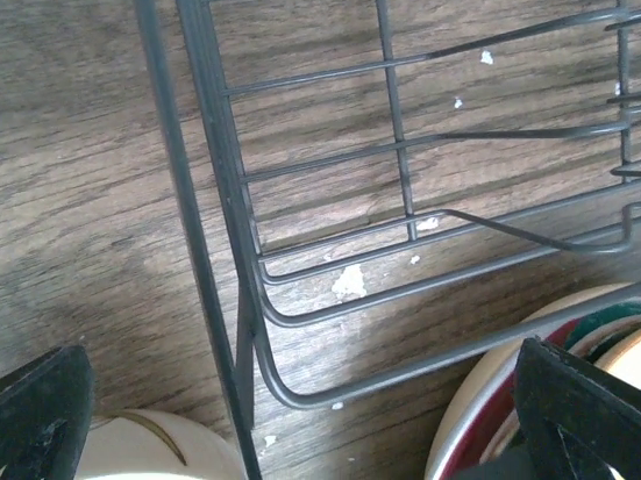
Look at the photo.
Input: Would the gripper have to move left or right to meet the rack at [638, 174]? Return JSON.
Output: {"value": "right"}
Input: What is the projected distance from the fingertips to the rack along the approach direction, in inches? Return JSON.
Output: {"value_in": 5.3}
